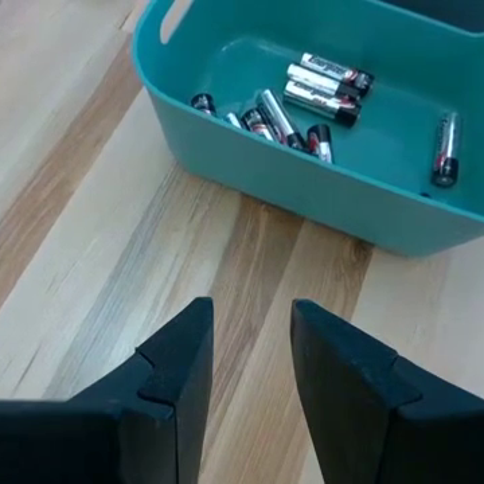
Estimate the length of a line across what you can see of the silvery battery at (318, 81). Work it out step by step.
Physical span ≈ 4.8 cm
Opposite edges: (288, 70), (358, 97)
Span in pixels = √((358 − 288)² + (97 − 70)²) = 75 px
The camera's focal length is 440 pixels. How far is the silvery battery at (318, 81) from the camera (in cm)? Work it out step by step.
Distance = focal length × physical span ÷ span in pixels = 440 × 4.8 ÷ 75 = 28.2 cm
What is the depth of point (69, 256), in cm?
24.4
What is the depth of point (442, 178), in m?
0.26
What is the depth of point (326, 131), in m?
0.26
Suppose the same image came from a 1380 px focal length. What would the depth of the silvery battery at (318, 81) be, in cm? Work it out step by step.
Distance = focal length × physical span ÷ span in pixels = 1380 × 4.8 ÷ 75 = 88.3 cm
